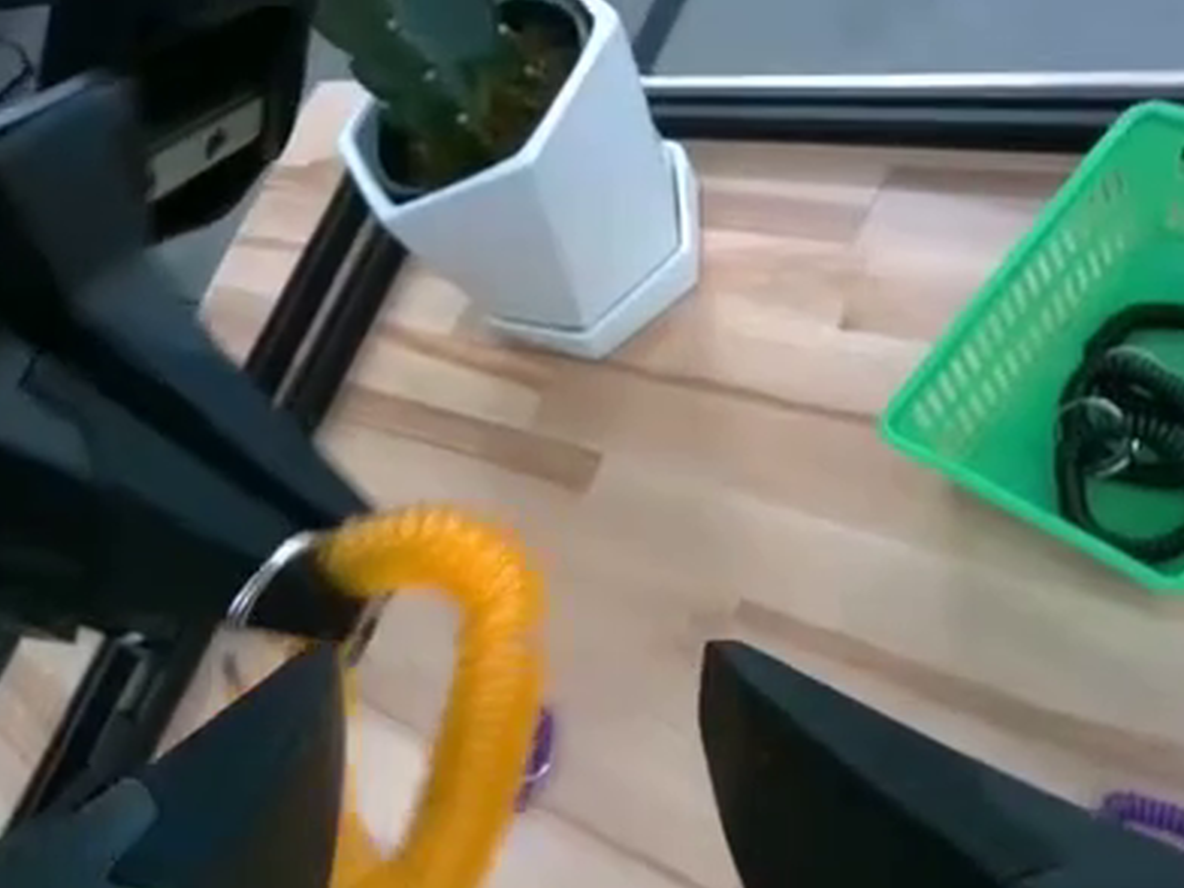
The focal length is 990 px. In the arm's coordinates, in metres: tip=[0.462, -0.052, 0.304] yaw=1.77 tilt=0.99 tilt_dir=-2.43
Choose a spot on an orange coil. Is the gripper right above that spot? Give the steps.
Orange coil: at (451, 717)
Spot straight below the gripper: (543, 697)
Gap right in the image ~ -0.005 m
Gap up in the image ~ -0.004 m
Image right, in the arm's axes = (cos(yaw), sin(yaw)) = (cos(1.77), sin(1.77)) = (-0.198, 0.980)
Image up, in the arm's axes = (-sin(yaw), cos(yaw)) = (-0.980, -0.198)
Move = gap right * image right + gap up * image up = -0.005 * (-0.198, 0.980) + (-0.004) * (-0.980, -0.198) = (0.005, -0.004) m
Goal = tip + move = (0.462, -0.052) + (0.005, -0.004) = (0.467, -0.056) m
Distance to move = sqrt(0.005**2 + (-0.004)**2) = 0.006 m
Lined up (within 0.02 m)? 0.006 < 0.02, so yes
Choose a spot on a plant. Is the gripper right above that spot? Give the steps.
Plant: at (527, 143)
Spot straight below the gripper: (543, 697)
Gap right in the image ~ -0.094 m
Gap up in the image ~ 0.284 m
Image right, in the arm's axes = (cos(yaw), sin(yaw)) = (cos(1.77), sin(1.77)) = (-0.198, 0.980)
Image up, in the arm's axes = (-sin(yaw), cos(yaw)) = (-0.980, -0.198)
Move = gap right * image right + gap up * image up = -0.094 * (-0.198, 0.980) + 0.284 * (-0.980, -0.198) = (-0.260, -0.148) m
Goal = tip + move = (0.462, -0.052) + (-0.260, -0.148) = (0.202, -0.200) m
Distance to move = sqrt((-0.260)**2 + (-0.148)**2) = 0.299 m
Lined up (within 0.02 m)? 0.299 >= 0.02, so no
